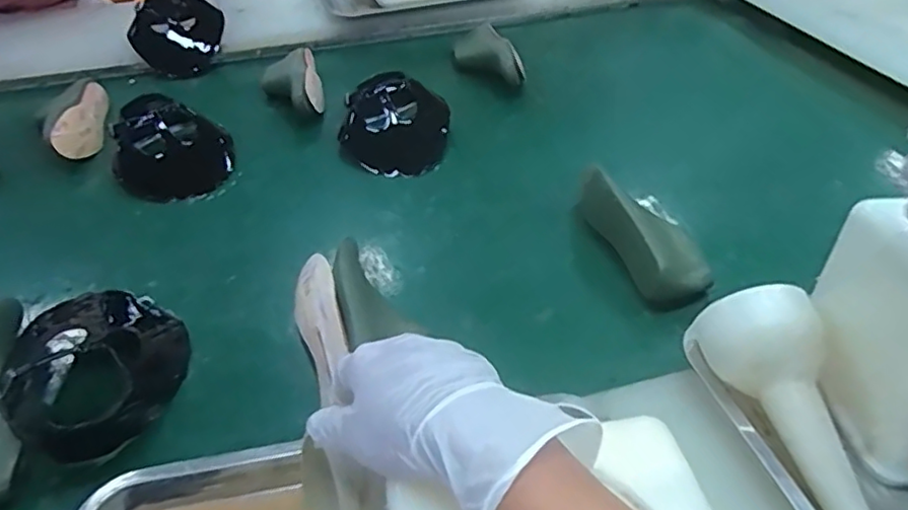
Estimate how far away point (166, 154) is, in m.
0.854
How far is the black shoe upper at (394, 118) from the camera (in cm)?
89.7
